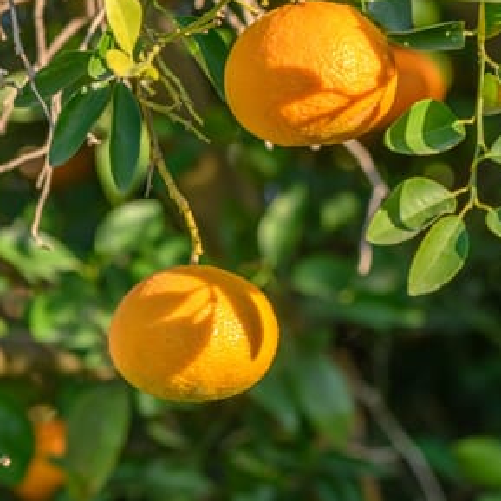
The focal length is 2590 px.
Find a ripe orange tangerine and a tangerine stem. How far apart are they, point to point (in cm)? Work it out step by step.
Ripe orange tangerine: at (311, 75), depth ≈ 98.8 cm
Tangerine stem: at (174, 191), depth ≈ 109.1 cm
Difference in the image plane ≈ 7.0 cm
Depth difference = 109.1 - 98.8 = 10.3 cm
Straight-line distance = √(difference in the image plane² + depth difference²) = √(7.0² + 10.3²) = 12.5 cm
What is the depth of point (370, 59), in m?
0.994
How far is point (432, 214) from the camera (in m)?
1.063
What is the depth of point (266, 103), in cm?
99.3
